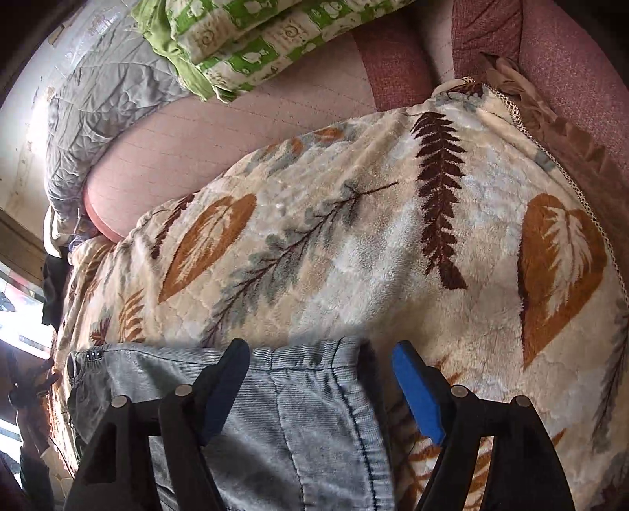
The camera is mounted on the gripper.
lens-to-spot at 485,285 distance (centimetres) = 14
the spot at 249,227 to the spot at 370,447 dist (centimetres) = 23
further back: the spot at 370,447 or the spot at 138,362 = spot at 138,362
